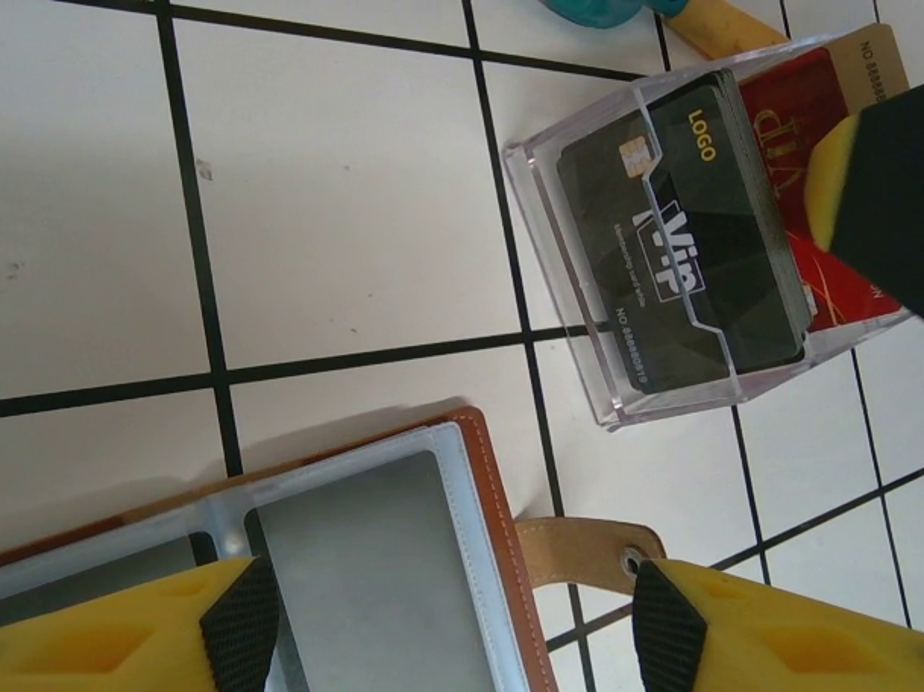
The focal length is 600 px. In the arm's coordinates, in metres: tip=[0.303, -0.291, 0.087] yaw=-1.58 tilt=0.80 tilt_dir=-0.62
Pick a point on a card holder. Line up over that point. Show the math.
Card holder: pixel (407, 568)
Where the gripper would land: (321, 542)
Error right in the image ≈ 0.024 m
Error up in the image ≈ -0.008 m
Image right, in the arm's axes = (cos(yaw), sin(yaw)) = (cos(-1.58), sin(-1.58)) = (-0.009, -1.000)
Image up, in the arm's axes = (-sin(yaw), cos(yaw)) = (1.000, -0.009)
Move = error right × image right + error up × image up = 0.024 × (-0.009, -1.000) + (-0.008) × (1.000, -0.009) = (-0.008, -0.024) m
Target = tip + move = (0.303, -0.291) + (-0.008, -0.024) = (0.295, -0.315) m
Distance to move = √((-0.008)² + (-0.024)²) = 0.025 m
Lined up before the move (within 0.02 m)? 0.025 ≥ 0.02, so no
